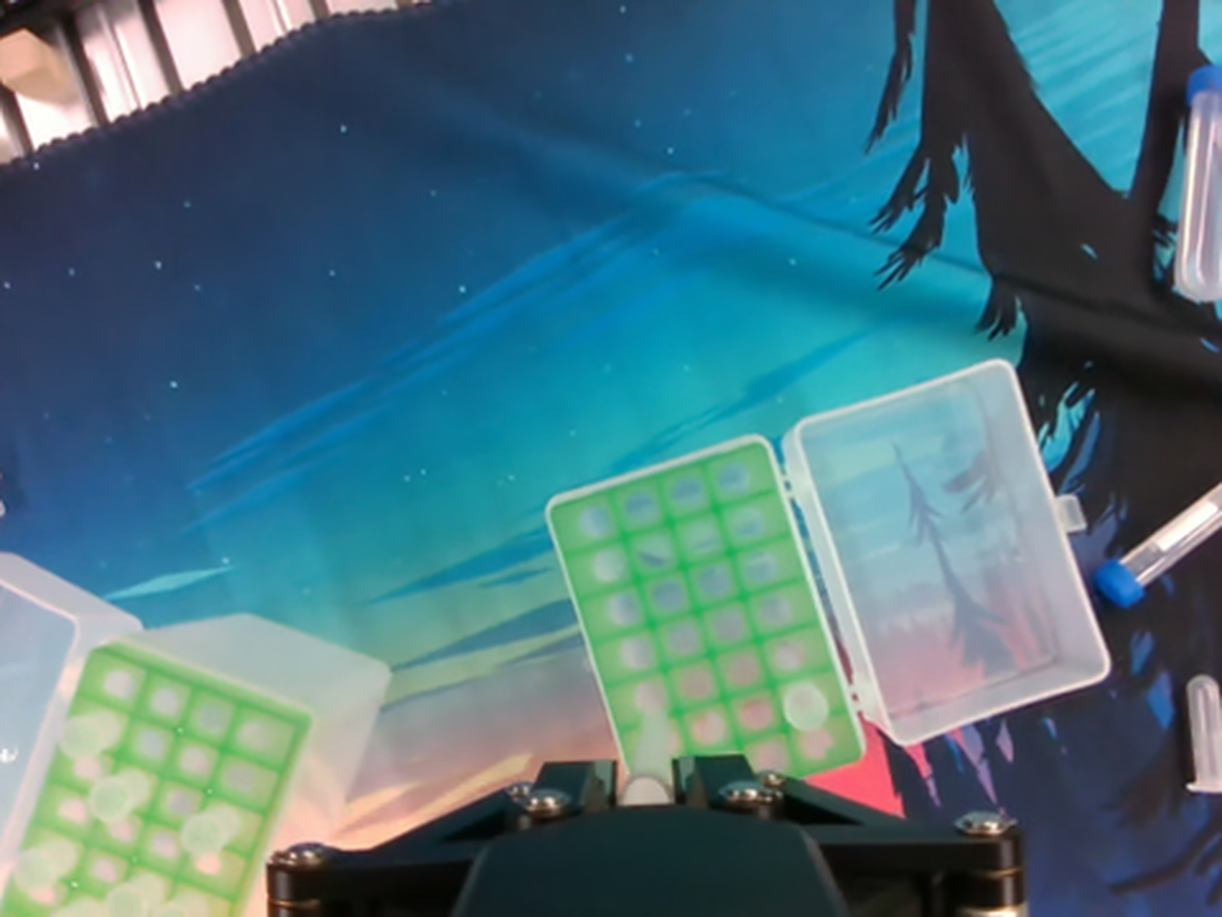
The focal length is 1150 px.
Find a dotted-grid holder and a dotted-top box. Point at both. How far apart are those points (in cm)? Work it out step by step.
Dotted-grid holder: at (179, 747), depth ≈ 42.4 cm
Dotted-top box: at (678, 536), depth ≈ 41.8 cm
Gap in the image plane ≈ 19.9 cm
Depth gap = 42.4 − 41.8 = 0.6 cm
Distance = √(gap in the image plane² + depth gap²) = √(19.9² + 0.6²) = 19.9 cm
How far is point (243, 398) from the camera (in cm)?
55.9
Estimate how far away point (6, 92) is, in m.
0.567
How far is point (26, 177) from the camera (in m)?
0.564
